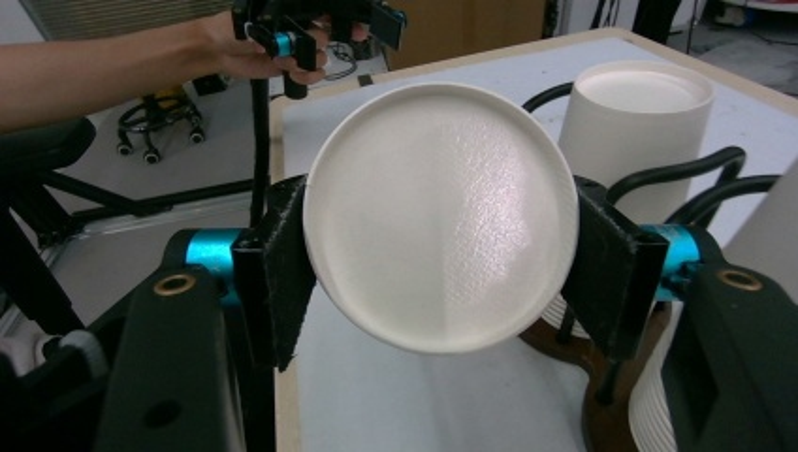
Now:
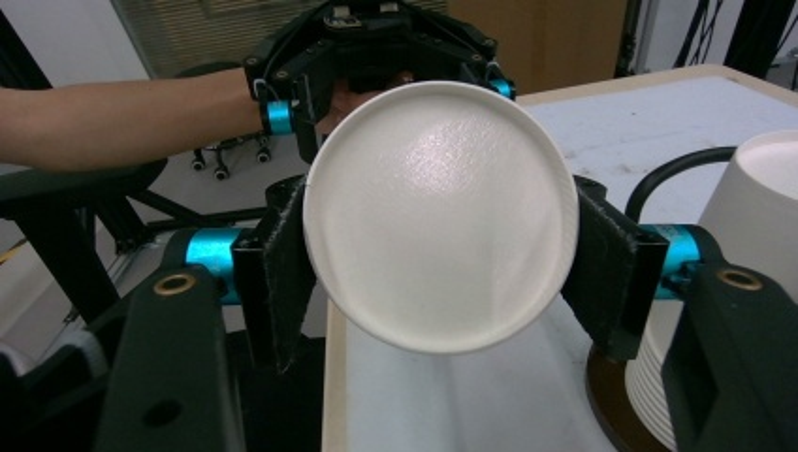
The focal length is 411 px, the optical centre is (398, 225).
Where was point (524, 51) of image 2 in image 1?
[455, 20]
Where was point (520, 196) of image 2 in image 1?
moved
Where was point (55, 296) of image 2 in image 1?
out of view
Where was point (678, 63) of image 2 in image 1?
[592, 28]
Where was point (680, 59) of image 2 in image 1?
[594, 24]
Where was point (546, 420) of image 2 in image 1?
hidden
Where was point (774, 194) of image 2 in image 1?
[597, 110]
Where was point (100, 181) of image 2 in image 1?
[21, 158]
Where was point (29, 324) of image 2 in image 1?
out of view
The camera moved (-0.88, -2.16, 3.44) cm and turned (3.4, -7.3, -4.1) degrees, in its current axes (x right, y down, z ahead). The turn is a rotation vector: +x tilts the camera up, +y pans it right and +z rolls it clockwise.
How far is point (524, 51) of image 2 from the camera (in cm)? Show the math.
Same point in image 1: (455, 20)
Lens distortion: small
With the camera's turn undone = (455, 20) rotated by (-3.4, 7.3, 4.1) degrees = (521, 51)
Parallax in x = 521 - 524 = -3 px, too small to triangulate
Depth by eye ~ 202.9 cm
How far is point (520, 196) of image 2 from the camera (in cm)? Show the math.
Same point in image 1: it moved, so can't triangulate
Depth by eye ~ 9.1 cm
